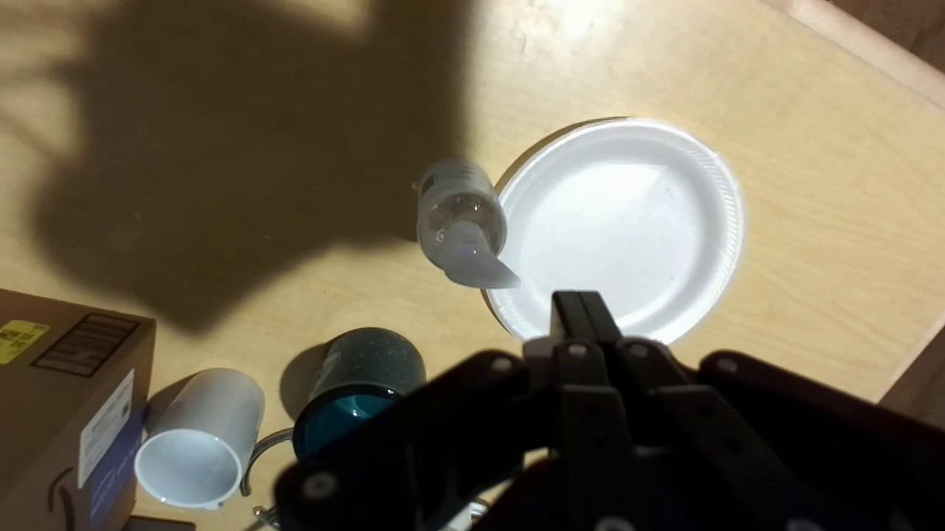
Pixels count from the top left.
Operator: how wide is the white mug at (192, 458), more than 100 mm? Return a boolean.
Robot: false
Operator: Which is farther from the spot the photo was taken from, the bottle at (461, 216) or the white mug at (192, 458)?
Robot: It would be the white mug.
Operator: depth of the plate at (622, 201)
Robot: Roughly 44.6 cm from the viewpoint.
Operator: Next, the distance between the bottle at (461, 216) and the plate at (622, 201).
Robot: My estimate is 17.4 cm.
